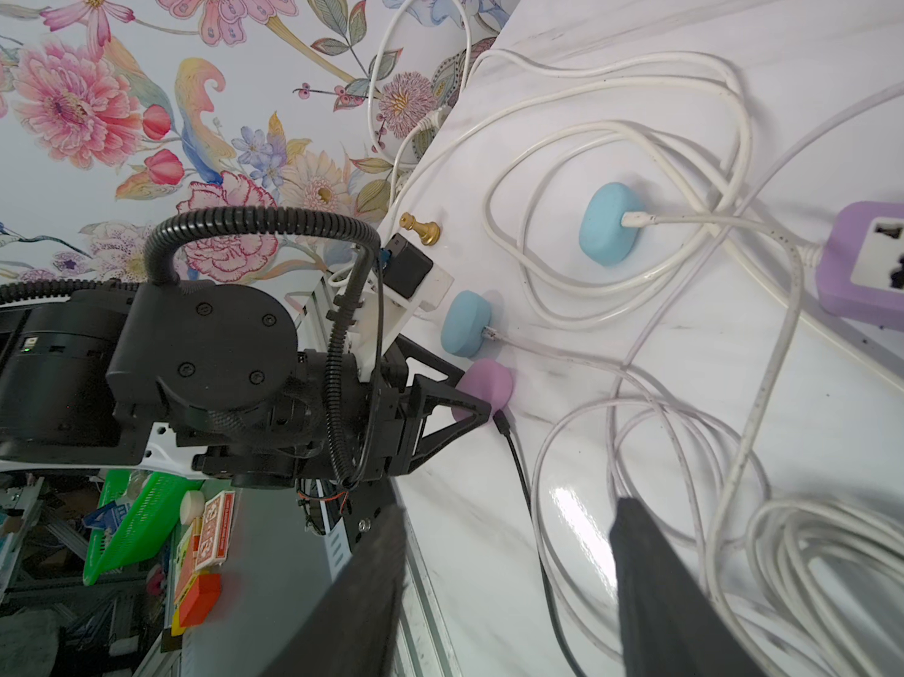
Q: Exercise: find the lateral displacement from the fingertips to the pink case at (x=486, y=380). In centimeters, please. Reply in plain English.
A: About 0.9 centimeters left.
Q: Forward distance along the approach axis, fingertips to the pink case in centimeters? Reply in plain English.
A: I'd say 22.1 centimeters.
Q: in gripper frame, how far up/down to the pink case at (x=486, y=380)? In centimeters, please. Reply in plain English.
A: It's 12.4 centimeters down.
